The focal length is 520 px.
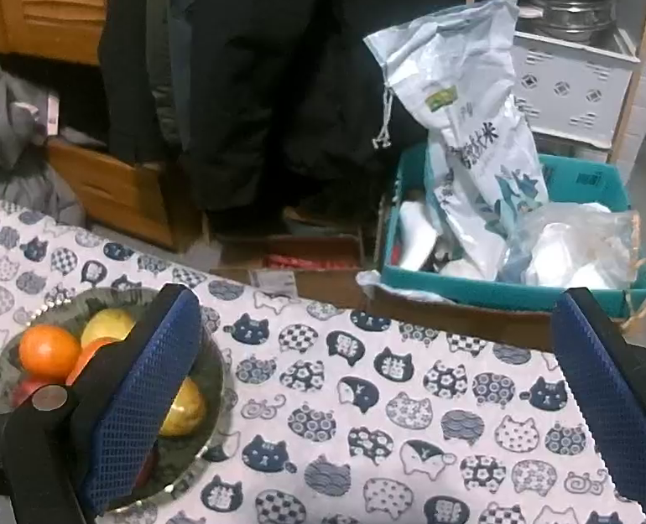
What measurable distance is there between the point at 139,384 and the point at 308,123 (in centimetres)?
68.8

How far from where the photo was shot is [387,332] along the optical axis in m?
0.513

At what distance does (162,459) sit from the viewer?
0.438 metres

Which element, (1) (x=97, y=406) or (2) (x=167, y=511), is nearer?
(1) (x=97, y=406)

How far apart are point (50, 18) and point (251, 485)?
0.853 m

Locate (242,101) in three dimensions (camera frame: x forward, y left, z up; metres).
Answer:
(0.641, 0.107, 0.204)

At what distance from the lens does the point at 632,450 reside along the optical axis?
0.072 m

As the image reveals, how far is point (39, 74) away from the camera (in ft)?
3.338

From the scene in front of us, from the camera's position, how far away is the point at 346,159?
73.9 centimetres

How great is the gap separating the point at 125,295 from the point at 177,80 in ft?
1.009

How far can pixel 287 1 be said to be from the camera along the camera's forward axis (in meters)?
0.559

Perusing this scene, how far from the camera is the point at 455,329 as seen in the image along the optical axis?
2.160ft

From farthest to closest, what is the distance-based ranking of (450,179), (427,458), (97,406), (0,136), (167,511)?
1. (0,136)
2. (450,179)
3. (427,458)
4. (167,511)
5. (97,406)

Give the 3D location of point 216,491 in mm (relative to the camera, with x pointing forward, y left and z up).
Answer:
(403, 92, -197)

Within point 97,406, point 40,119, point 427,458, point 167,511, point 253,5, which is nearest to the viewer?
point 97,406

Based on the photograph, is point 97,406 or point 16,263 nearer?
point 97,406

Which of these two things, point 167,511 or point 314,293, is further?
point 314,293

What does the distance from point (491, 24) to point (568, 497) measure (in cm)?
56.2

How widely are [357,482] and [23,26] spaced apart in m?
0.971

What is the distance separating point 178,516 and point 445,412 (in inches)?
10.13

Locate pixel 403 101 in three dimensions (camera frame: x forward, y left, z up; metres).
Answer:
(0.567, -0.092, 0.183)

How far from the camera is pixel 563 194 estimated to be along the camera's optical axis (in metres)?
0.765

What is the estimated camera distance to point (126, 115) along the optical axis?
0.746 meters
